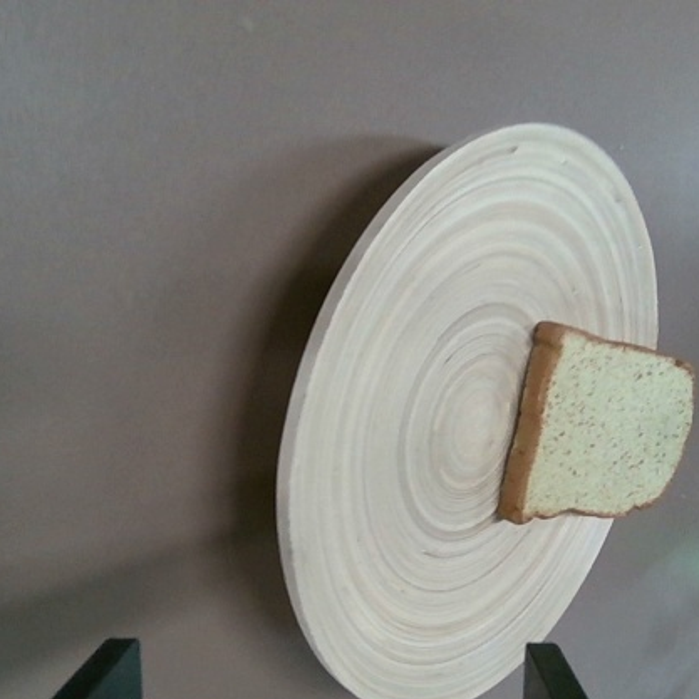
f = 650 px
What's the along-axis gap between the gripper tips and the bread (centimetres)? Roughly is fine.
Roughly 23 centimetres ahead of the tips.
How far does the hand have to reach forward to get level with the plate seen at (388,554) (centimetres)? Roughly is fine.
That'd be 15 centimetres.
Looking at the image, how far left or right of the fingertips is the bread (centimetres)? Roughly is fine.
Approximately 14 centimetres to the right.
Looking at the image, is the plate situated on the gripper's left or right?
Confirmed: right.
